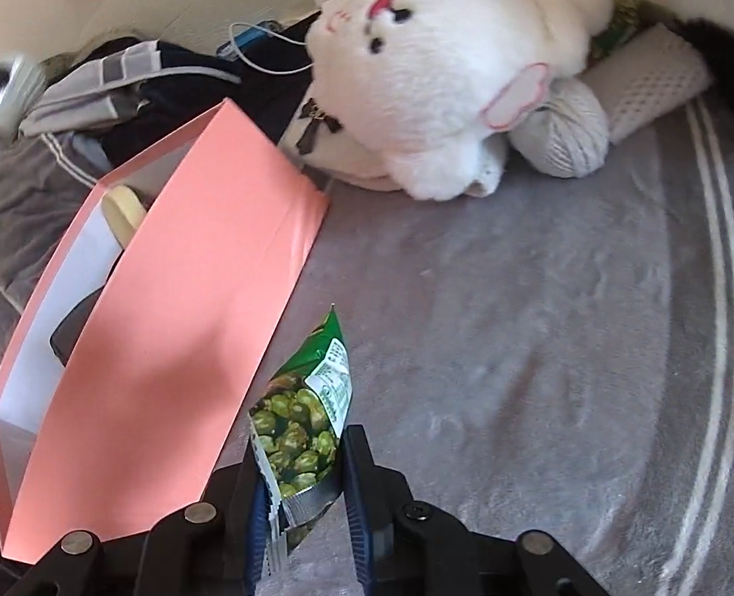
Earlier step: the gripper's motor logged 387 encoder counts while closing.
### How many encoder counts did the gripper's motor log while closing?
387 counts

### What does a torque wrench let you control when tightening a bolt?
It lets you control how much turning force is applied to the bolt.

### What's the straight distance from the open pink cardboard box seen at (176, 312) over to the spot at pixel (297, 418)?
approx. 0.160 m

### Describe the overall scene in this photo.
A black two-jawed gripper holds a small green packet above a grey blanket with pale stripes. An open pink box lies on the left, and a white plush toy rests at the top beside a ball of yarn. Dark and grey fabric items are piled in the upper left.

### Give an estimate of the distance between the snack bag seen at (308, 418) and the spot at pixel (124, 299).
approx. 0.157 m

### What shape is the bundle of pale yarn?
It is roughly round, like a ball.

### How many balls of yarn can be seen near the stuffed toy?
There is one ball of yarn.

